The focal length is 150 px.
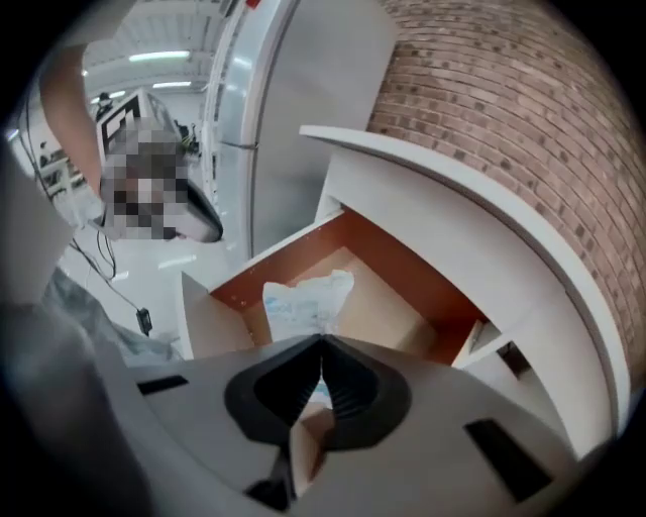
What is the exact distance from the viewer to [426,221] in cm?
14.2

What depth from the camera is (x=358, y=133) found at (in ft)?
0.383

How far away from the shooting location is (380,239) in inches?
9.63

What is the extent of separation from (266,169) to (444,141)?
69.3 centimetres

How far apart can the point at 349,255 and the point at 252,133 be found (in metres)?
0.442

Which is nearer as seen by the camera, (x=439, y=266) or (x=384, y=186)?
(x=439, y=266)

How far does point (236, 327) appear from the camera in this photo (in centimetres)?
22.0

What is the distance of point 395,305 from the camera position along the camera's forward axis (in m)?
0.272

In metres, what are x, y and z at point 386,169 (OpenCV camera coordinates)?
(0.070, -0.106, 0.157)

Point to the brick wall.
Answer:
(525, 120)

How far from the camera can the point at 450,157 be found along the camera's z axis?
0.433 meters

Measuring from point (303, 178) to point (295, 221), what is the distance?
0.202m

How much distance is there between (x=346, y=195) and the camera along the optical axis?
21.5 centimetres

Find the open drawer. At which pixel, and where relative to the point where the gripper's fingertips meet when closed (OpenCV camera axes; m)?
[404,272], offset (0.136, -0.031, 0.130)

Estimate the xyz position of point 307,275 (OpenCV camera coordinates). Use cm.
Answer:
(-4.2, 3.4, 31.9)

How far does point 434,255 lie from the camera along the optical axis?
0.474 feet

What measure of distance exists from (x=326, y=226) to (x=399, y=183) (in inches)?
6.00

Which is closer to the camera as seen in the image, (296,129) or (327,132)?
(327,132)

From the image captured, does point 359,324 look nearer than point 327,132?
No
